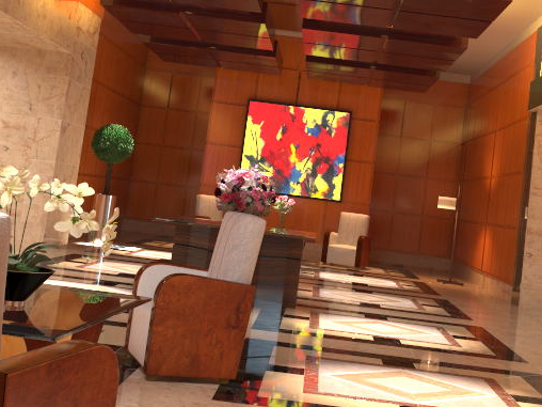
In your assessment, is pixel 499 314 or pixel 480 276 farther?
pixel 480 276

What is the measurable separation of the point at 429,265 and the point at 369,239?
331cm

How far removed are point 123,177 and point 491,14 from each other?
37.1 ft

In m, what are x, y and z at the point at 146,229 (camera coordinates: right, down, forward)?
(-2.62, 0.52, 20.37)

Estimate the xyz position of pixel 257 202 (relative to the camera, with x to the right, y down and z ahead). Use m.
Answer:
(-0.13, -0.02, 9.73)

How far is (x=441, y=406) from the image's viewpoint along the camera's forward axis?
5.65m

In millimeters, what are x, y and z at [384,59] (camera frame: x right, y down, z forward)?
(1668, -2110, 13708)

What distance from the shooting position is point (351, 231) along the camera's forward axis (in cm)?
1735

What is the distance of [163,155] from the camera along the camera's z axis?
66.7 ft

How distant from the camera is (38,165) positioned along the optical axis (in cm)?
1345

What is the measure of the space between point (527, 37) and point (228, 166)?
20.9 ft

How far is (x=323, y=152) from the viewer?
58.7 ft

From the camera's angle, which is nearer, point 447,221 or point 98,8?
point 98,8

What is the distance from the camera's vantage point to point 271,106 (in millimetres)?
17936

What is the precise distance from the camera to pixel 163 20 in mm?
12866

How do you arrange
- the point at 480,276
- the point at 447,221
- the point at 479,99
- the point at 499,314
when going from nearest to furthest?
the point at 499,314 < the point at 480,276 < the point at 479,99 < the point at 447,221

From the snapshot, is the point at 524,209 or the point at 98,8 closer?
the point at 524,209

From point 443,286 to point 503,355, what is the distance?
23.4 ft

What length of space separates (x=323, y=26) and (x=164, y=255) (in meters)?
4.66

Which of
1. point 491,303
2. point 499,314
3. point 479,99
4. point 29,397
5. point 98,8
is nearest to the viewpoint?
point 29,397

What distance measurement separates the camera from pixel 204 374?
5.48 m

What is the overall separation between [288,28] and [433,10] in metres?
7.37

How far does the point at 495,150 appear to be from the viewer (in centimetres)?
1584
